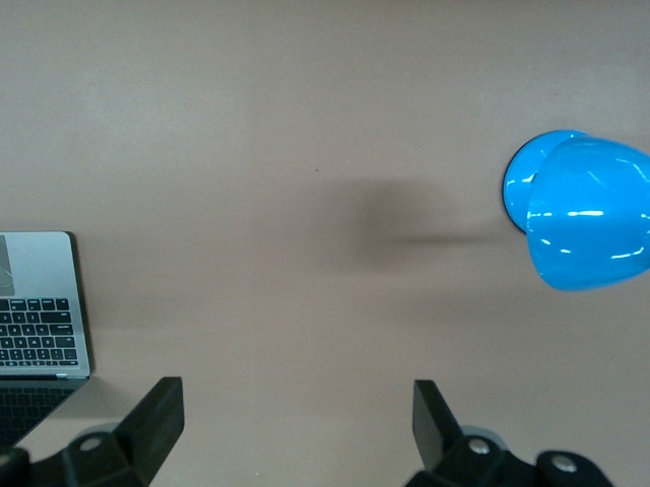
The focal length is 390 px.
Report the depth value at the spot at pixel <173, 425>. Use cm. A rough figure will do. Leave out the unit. 14
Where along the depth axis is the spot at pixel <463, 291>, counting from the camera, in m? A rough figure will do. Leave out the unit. 0.54
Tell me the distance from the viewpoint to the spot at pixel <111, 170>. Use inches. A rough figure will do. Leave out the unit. 20
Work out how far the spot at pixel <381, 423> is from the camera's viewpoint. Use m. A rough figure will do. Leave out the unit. 0.58
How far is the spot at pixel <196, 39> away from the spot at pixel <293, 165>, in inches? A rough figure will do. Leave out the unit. 7
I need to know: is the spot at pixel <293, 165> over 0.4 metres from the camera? yes
